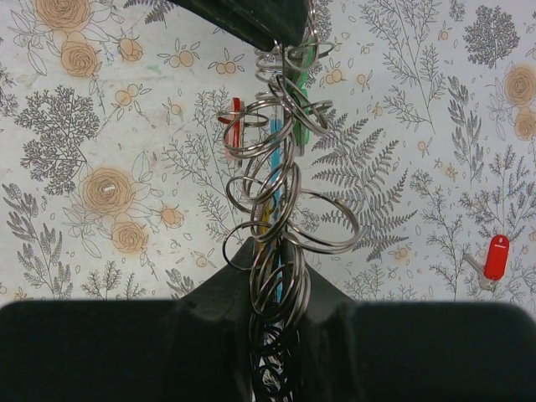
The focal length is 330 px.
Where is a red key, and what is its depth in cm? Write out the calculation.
Position in the image: (499, 246)
Opposite edges: (492, 279), (502, 236)
Apparent span = sqrt((502 - 492)^2 + (279 - 236)^2) = 44 px
Actual span: about 4.7 cm
Distance from the camera = focal length * actual span / apparent span = 330 * 4.7 / 44 = 35.2 cm
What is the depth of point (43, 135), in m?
0.257
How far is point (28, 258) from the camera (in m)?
0.263
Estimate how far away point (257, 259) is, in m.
0.109
